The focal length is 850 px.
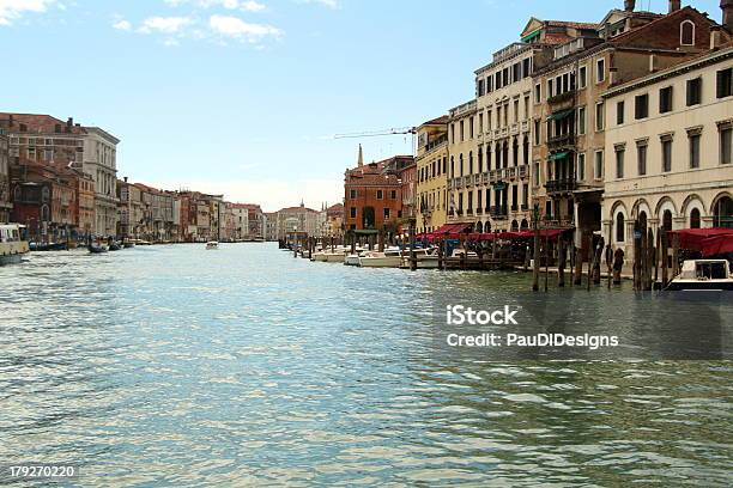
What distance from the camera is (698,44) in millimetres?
42281

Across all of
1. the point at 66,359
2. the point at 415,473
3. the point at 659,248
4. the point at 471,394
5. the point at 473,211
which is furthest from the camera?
the point at 473,211

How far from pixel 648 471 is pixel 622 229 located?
108 ft

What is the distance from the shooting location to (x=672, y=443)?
30.2 feet

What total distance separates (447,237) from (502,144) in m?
7.16

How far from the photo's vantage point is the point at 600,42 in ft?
144

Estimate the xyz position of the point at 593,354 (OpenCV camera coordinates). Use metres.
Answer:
(4.12, 2.01, 15.48)

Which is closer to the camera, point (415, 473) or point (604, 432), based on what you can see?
point (415, 473)

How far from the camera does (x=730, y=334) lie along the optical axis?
59.4ft

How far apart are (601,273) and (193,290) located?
17.4 metres

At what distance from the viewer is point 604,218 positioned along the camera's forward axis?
40.9 metres

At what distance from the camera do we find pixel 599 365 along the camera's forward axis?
14.3 m

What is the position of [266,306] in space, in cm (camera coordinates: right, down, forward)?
(-302, 190, 2572)

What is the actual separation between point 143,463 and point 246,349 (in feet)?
24.9

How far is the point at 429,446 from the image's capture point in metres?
9.11

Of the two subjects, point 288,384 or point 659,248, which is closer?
point 288,384

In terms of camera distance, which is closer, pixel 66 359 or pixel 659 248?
pixel 66 359

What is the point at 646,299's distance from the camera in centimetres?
2611

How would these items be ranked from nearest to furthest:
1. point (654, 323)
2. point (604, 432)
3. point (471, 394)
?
point (604, 432), point (471, 394), point (654, 323)

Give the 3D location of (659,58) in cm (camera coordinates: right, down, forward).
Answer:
(1423, -905, 4141)

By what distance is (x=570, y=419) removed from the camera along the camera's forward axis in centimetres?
1035

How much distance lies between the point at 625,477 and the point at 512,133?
1867 inches

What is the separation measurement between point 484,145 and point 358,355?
4546 cm
